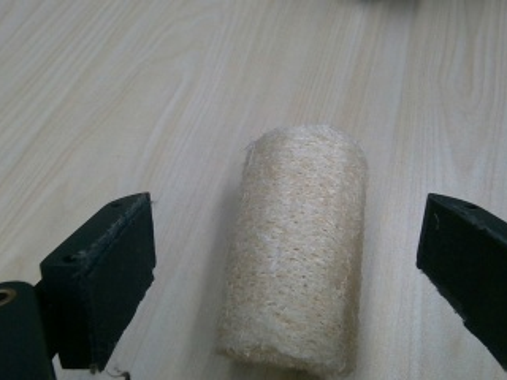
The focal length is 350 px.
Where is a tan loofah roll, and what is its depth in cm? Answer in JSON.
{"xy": [287, 323], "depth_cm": 9.6}
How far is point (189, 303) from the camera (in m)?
0.146
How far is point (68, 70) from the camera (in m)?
0.207
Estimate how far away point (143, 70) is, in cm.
20.6
